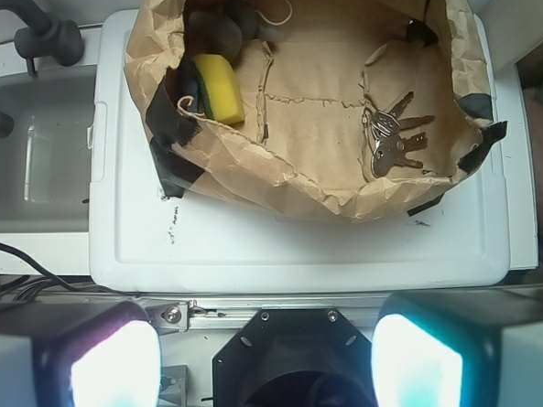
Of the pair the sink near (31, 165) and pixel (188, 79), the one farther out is the sink near (31, 165).
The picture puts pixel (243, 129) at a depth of 11.7 in.
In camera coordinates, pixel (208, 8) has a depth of 10.5 in.
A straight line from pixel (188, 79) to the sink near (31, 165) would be 9.4 in long.
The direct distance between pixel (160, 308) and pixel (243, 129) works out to 7.6 in.
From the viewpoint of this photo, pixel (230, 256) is 11.4 in away.
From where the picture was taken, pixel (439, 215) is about 11.6 in away.
